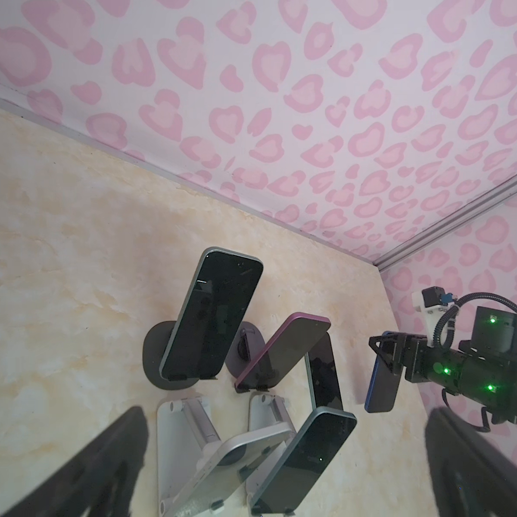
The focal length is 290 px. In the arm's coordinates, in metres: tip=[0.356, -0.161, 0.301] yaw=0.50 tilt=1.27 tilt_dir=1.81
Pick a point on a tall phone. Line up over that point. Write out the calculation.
Tall phone: at (229, 272)
Going straight down, the gripper lands at: (73, 490)
Gap right in the picture ≈ 0.043 m
Gap up in the picture ≈ 0.161 m
Picture right, in the arm's axes = (cos(yaw), sin(yaw)) = (cos(0.50), sin(0.50)) = (0.878, 0.479)
Picture up, in the arm's axes = (-sin(yaw), cos(yaw)) = (-0.479, 0.878)
Move = gap right · picture right + gap up · picture up = 0.043 · (0.878, 0.479) + 0.161 · (-0.479, 0.878) = (-0.039, 0.162) m
New position = tip + move = (0.356, -0.161) + (-0.039, 0.162) = (0.317, 0.001) m
Distance to move = √((-0.039)² + 0.162²) = 0.167 m
Lined up to begin with (within 0.02 m)? 0.167 ≥ 0.02, so no
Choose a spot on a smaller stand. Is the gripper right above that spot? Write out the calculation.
Smaller stand: at (250, 341)
Going straight down, the gripper lands at: (73, 490)
Gap right in the picture ≈ 0.162 m
Gap up in the picture ≈ 0.176 m
Picture right, in the arm's axes = (cos(yaw), sin(yaw)) = (cos(0.50), sin(0.50)) = (0.878, 0.479)
Picture up, in the arm's axes = (-sin(yaw), cos(yaw)) = (-0.479, 0.878)
Move = gap right · picture right + gap up · picture up = 0.162 · (0.878, 0.479) + 0.176 · (-0.479, 0.878) = (0.058, 0.232) m
New position = tip + move = (0.356, -0.161) + (0.058, 0.232) = (0.414, 0.071) m
Distance to move = √(0.058² + 0.232²) = 0.239 m
Lined up (within 0.02 m)? 0.239 ≥ 0.02, so no
